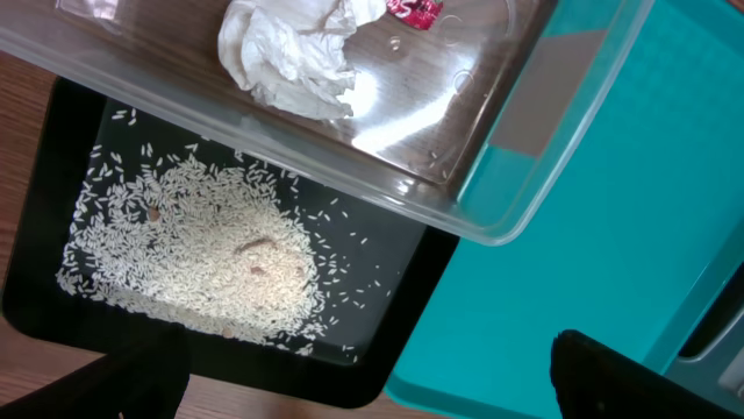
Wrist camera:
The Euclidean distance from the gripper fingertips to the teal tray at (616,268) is 35.6 centimetres.
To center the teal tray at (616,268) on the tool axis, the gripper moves 23.5 centimetres to the right and 13.7 centimetres down.
